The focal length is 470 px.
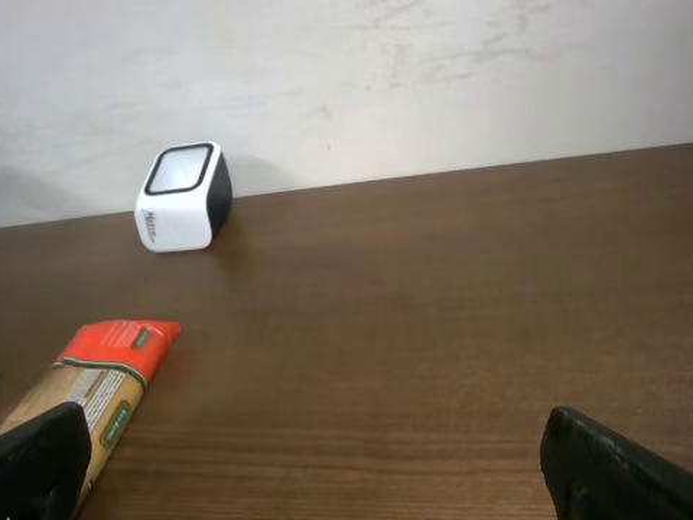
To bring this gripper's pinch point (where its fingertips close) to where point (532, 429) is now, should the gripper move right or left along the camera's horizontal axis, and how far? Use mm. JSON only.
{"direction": "right", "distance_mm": 114}

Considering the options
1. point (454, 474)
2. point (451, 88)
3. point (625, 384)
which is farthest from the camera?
point (451, 88)

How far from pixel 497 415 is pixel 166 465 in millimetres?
207

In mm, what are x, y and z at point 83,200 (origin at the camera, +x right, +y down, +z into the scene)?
(-391, -89, 666)

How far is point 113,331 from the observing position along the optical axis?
35.7 centimetres

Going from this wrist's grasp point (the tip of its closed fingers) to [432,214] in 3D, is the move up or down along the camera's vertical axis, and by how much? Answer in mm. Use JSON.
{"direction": "up", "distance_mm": 84}

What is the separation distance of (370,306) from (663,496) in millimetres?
329

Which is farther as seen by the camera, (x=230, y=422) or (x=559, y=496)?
(x=230, y=422)

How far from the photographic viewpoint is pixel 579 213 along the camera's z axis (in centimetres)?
47.7

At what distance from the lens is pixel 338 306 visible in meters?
0.403

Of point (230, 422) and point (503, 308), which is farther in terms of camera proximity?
point (503, 308)

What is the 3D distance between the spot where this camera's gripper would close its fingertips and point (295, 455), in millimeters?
206

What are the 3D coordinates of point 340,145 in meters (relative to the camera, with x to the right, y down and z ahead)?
(-0.009, -0.147, 0.600)

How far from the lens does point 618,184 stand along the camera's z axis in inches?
20.26

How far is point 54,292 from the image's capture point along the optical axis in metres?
0.496

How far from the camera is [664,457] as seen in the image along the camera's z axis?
254 mm

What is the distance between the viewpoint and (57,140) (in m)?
0.619

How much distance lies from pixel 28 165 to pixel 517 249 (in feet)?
2.166

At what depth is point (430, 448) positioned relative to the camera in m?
0.275

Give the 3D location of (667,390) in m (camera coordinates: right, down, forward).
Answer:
(0.189, 0.077, 0.288)

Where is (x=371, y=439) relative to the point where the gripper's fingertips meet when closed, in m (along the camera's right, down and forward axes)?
(0.022, 0.074, 0.191)

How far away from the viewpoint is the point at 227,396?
331 mm

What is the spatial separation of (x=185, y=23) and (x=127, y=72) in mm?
101

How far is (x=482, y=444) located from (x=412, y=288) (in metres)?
0.161

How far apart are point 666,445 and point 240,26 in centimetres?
54.3

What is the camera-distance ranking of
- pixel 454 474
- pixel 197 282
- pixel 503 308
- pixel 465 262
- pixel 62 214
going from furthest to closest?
1. pixel 62 214
2. pixel 197 282
3. pixel 465 262
4. pixel 503 308
5. pixel 454 474
